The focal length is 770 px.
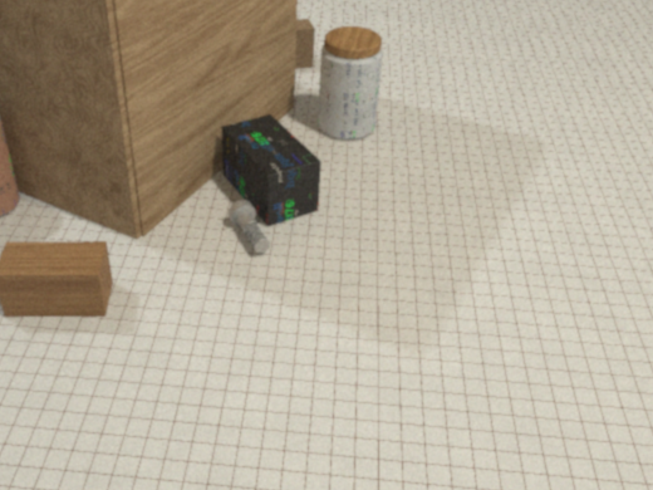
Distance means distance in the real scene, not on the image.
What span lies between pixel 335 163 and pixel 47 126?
1.239ft

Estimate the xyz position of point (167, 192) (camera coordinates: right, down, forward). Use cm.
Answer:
(-19.0, -6.3, 91.3)

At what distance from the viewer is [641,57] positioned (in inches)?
52.80

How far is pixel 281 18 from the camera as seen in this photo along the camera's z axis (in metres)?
1.029

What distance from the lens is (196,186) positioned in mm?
969

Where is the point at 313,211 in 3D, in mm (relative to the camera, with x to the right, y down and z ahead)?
(-17, -41, 949)

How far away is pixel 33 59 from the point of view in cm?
80.5

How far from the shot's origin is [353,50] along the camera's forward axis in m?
1.003

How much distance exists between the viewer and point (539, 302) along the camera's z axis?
33.28 inches

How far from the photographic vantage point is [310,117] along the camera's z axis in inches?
44.65

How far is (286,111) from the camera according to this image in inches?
44.71

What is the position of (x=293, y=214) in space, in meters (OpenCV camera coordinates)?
(-0.041, -0.037, 0.933)

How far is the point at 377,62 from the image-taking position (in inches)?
40.41

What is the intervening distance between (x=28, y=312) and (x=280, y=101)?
492 mm
